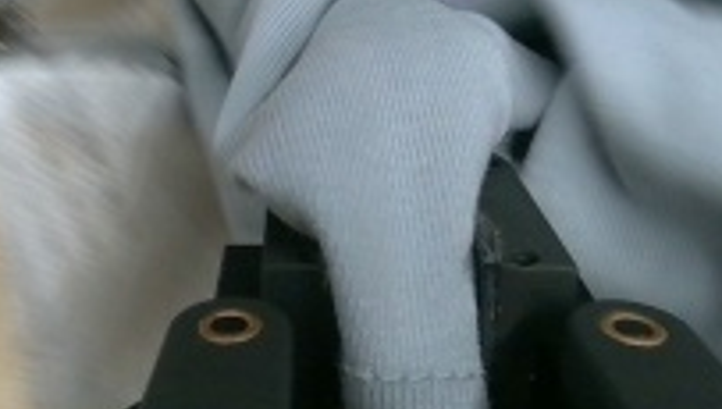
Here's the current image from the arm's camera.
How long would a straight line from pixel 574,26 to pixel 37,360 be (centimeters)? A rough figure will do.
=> Best guess: 10 centimeters.
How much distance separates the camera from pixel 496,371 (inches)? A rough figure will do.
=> Its depth is about 3 inches.
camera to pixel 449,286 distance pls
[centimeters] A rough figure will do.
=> Approximately 8 centimeters.
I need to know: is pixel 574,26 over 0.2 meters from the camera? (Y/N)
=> N
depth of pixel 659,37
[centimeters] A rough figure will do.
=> Looks like 11 centimeters.
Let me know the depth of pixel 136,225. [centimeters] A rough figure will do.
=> 13 centimeters.
